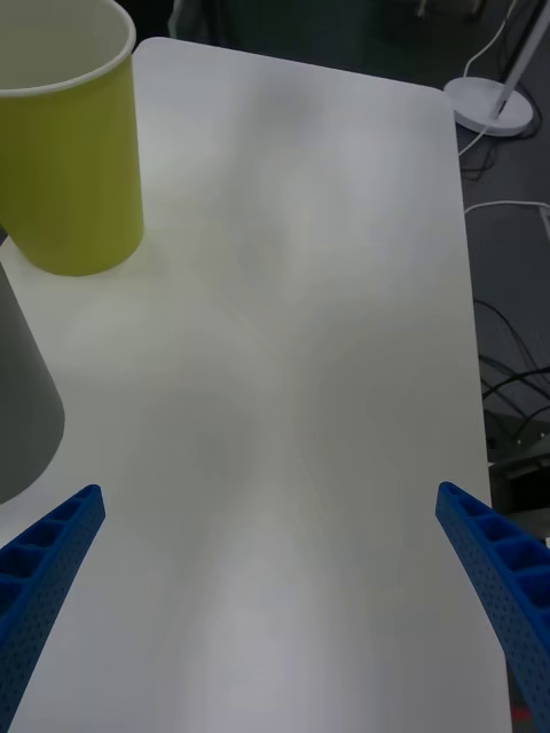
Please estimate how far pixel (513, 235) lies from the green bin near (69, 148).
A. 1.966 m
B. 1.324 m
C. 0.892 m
A
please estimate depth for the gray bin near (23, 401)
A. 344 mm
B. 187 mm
A
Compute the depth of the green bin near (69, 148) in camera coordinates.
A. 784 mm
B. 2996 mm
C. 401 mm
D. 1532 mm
C
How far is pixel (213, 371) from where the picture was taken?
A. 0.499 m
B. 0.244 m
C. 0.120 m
A
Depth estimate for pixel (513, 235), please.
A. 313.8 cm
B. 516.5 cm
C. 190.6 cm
C
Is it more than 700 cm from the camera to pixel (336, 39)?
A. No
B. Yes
A
